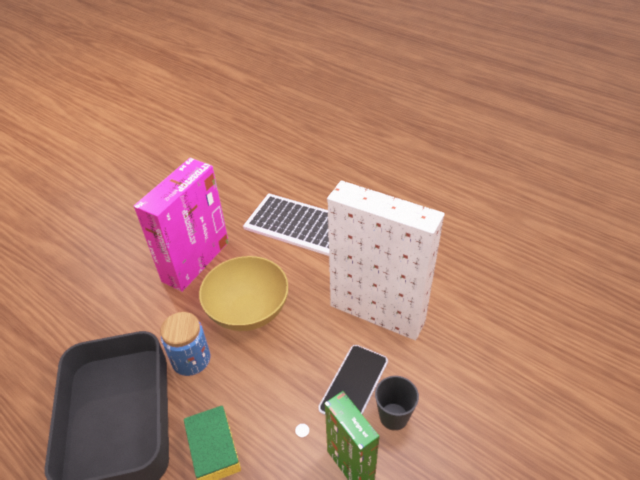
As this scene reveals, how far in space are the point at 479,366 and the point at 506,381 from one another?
0.055 metres

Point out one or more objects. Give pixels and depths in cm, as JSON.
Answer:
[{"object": "bowl", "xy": [244, 293], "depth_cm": 121.5}, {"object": "bin", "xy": [110, 411], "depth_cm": 103.0}]

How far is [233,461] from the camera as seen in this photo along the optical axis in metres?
0.921

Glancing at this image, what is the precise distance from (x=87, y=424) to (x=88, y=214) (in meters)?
0.596

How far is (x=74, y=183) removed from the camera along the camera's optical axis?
151.0 centimetres

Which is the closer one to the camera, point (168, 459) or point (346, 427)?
point (346, 427)

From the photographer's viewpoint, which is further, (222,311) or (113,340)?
(222,311)

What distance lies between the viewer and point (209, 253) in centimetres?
127.4

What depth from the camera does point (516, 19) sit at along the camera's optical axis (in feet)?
6.965

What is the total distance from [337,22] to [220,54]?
19.15 inches

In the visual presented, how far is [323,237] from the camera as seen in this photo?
1315mm

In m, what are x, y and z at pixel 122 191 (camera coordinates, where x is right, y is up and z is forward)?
(-0.527, 0.129, 1.479)

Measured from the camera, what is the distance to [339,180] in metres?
1.483

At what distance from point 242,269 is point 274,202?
0.834ft

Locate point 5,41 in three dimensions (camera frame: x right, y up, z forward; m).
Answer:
(-1.208, 0.762, 2.129)

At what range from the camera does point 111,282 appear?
1.256m

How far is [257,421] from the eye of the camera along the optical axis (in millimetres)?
1011
